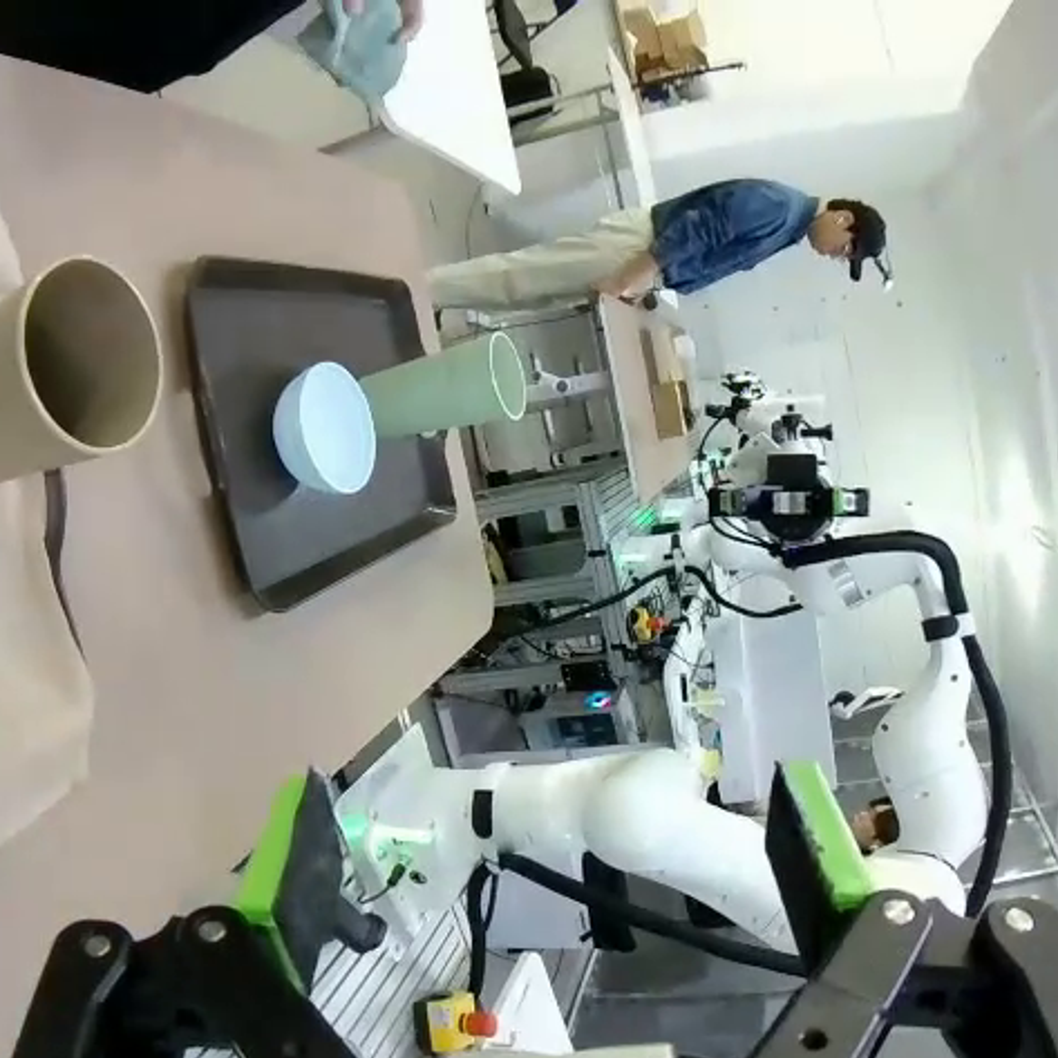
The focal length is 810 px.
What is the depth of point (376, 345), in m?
0.847
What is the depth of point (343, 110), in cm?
251.0
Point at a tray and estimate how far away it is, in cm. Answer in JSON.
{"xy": [262, 318], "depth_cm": 65.1}
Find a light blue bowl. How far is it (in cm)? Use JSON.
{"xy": [323, 423], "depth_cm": 63.6}
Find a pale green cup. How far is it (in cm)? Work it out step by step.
Pixel: (461, 385)
Edge pixels: (435, 355), (458, 425)
Span in the image = sqrt((458 - 435)^2 + (425 - 355)^2) = 74 px
True span: about 7.1 cm
Depth = focal length * true span / span in the image = 810 * 7.1 / 74 = 77.7 cm
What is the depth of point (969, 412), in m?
4.880
